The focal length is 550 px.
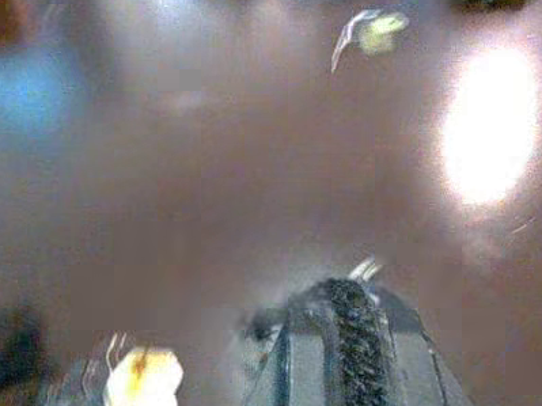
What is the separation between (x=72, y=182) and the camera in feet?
0.896

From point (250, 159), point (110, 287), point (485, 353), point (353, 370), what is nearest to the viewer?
point (353, 370)

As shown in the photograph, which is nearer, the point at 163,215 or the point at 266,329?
the point at 266,329

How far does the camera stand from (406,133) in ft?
0.901

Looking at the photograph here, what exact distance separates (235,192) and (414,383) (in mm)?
182

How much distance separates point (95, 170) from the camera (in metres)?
0.280

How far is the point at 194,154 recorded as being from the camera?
0.282 metres

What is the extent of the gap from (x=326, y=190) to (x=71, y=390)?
13.0 centimetres

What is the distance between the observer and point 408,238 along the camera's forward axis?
0.215 m

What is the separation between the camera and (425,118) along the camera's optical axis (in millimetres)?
284

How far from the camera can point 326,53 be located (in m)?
0.356

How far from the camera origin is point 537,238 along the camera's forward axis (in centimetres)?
20.6

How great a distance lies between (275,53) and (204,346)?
0.231 m

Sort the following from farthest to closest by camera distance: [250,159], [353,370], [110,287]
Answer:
[250,159] → [110,287] → [353,370]

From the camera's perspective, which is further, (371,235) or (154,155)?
(154,155)

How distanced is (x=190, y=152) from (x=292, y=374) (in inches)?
8.48

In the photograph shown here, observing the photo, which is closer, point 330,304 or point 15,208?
point 330,304

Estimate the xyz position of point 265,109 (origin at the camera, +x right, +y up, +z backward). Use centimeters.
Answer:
(-0.3, 5.1, -31.1)

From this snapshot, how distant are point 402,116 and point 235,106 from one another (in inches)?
3.64

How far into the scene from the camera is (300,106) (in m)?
0.308

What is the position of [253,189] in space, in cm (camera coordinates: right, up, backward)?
(-0.8, 0.6, -25.3)

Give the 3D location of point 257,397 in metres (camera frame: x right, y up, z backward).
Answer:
(-0.002, -0.028, -0.078)

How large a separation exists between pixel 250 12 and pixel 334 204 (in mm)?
239
